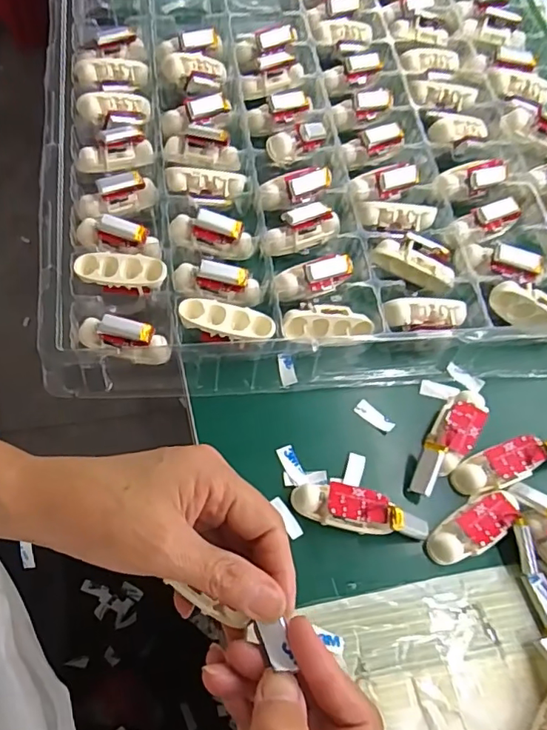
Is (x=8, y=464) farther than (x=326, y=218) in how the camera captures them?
No

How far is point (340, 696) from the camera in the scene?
0.208 m

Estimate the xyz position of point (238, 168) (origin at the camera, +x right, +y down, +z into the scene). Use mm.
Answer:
(-35, -153, 448)

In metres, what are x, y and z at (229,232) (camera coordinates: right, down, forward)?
(-0.039, -0.093, 0.402)

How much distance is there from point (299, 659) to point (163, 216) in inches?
12.21

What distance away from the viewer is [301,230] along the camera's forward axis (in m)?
0.425

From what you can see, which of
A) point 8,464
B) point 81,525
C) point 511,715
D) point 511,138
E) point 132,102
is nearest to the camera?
point 81,525

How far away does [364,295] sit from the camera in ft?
1.363

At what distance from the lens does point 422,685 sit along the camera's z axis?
0.982ft

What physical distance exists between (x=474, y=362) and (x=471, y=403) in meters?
0.041

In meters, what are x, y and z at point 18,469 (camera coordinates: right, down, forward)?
(-0.122, 0.050, 0.229)

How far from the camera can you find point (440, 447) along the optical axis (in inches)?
13.98

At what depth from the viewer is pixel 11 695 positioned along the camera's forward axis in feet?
1.003

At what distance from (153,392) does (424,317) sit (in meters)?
0.193

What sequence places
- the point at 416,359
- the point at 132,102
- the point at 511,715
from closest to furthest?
the point at 511,715, the point at 416,359, the point at 132,102

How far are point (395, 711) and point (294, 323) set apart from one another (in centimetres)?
23.9

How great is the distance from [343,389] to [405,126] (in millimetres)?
250

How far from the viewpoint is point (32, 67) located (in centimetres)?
157.5

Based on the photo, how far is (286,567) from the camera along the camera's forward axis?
0.778 feet

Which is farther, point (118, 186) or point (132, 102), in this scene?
point (132, 102)

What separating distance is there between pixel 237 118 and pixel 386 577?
0.367m

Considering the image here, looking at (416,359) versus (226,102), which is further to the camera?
(226,102)

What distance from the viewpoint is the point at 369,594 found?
320mm
